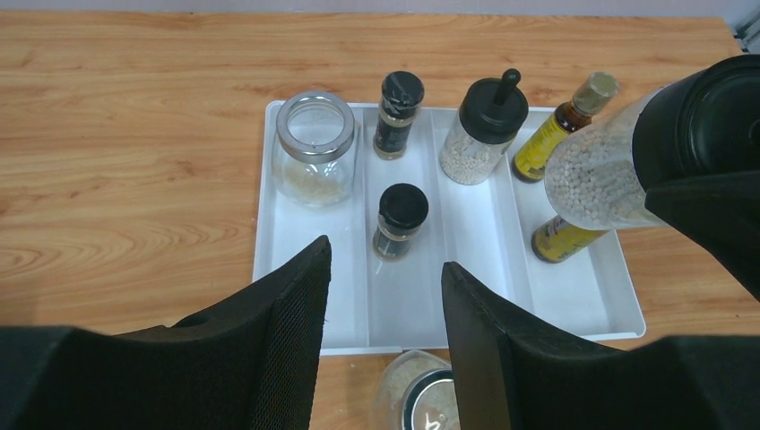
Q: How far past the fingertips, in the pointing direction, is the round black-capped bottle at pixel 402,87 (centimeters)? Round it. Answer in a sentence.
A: Measured along the approach axis, the fingertips are short of the round black-capped bottle at pixel 402,87 by 25 cm.
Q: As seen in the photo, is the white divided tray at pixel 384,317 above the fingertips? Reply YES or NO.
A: NO.
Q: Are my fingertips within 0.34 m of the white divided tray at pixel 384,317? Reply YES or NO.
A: YES
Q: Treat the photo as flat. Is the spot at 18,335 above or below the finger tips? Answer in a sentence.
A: In the photo, the spot at 18,335 is below the finger tips.
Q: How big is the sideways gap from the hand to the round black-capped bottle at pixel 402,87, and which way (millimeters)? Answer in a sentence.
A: Measured left/right from the fingertips, the round black-capped bottle at pixel 402,87 sits 11 mm to the right.
